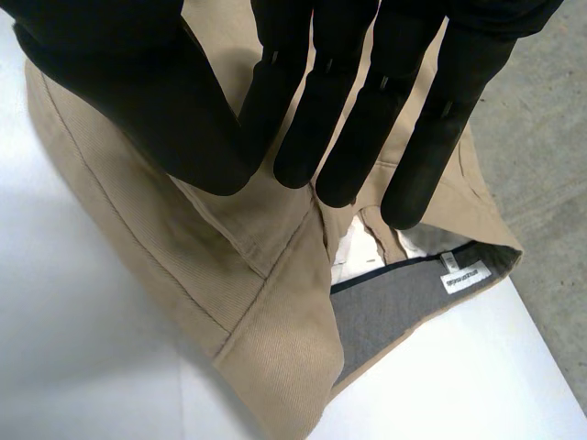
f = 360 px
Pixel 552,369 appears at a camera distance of 18.3 inches.
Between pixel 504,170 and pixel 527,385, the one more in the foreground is pixel 527,385.
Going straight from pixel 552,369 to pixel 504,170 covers 11.5 inches.
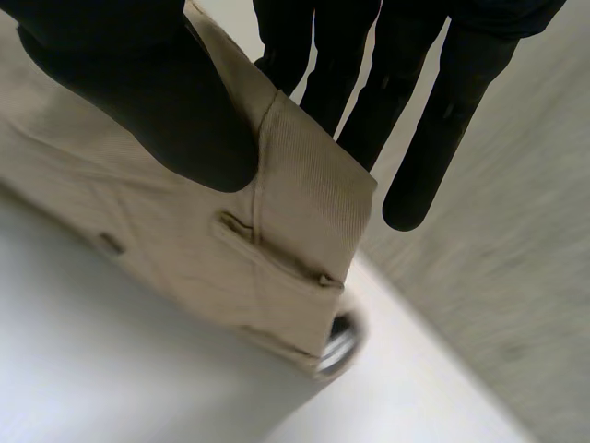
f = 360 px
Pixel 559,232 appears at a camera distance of 18.8 inches.
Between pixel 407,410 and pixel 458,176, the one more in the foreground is pixel 407,410.
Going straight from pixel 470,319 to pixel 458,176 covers 8.7 inches.
